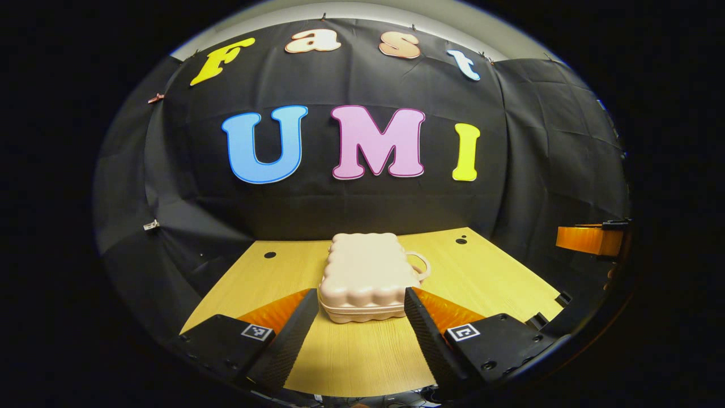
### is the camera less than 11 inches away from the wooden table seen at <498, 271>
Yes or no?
No

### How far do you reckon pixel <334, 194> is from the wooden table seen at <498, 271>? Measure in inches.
30.3 inches

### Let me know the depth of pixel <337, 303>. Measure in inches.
13.7 inches

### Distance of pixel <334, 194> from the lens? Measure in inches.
27.2 inches

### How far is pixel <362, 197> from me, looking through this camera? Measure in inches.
27.9 inches

